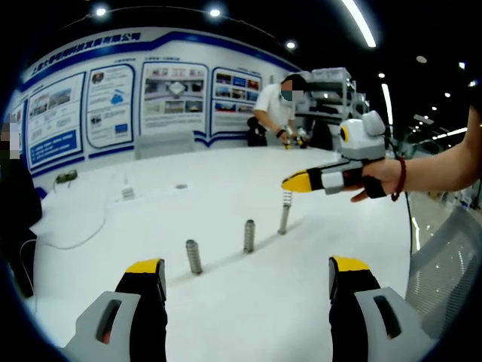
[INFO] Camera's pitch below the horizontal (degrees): 20
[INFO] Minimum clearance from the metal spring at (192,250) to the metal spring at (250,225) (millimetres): 73
